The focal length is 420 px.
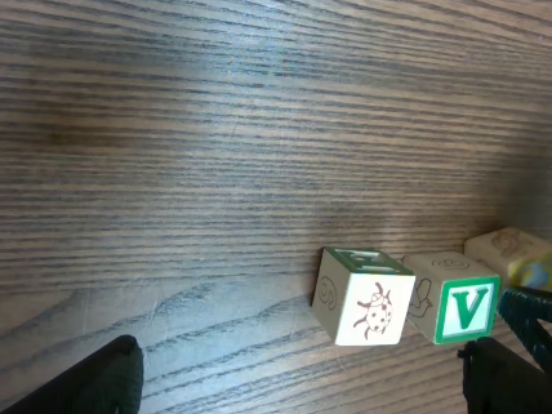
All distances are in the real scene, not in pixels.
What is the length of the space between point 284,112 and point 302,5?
1.54 inches

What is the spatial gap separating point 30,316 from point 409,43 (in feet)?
0.590

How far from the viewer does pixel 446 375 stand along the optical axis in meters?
0.221

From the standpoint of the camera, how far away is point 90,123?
14.6 centimetres

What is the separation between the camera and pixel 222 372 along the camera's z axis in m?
0.184

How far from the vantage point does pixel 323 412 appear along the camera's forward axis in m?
0.205

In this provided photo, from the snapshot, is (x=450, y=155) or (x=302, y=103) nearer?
(x=302, y=103)

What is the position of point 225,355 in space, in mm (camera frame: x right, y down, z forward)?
(-22, 64, 183)

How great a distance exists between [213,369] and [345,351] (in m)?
0.062

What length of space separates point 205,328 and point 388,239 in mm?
89

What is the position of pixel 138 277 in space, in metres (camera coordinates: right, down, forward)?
(-0.053, 0.027, 0.164)

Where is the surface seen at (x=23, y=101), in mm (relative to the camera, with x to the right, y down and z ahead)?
(-81, -34, 140)

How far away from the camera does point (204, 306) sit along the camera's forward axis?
17.4 centimetres

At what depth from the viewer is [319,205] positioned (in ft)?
0.577

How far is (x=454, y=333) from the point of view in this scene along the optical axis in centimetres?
17.3

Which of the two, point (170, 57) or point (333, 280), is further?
point (333, 280)

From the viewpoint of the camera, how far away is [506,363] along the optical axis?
0.076 m

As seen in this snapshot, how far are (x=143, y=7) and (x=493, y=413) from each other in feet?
0.495

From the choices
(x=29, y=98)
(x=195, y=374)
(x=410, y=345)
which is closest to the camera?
(x=29, y=98)

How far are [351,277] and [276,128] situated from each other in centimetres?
6.4

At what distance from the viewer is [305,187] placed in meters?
0.172

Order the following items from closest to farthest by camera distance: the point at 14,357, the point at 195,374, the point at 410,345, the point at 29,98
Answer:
the point at 29,98 < the point at 14,357 < the point at 195,374 < the point at 410,345
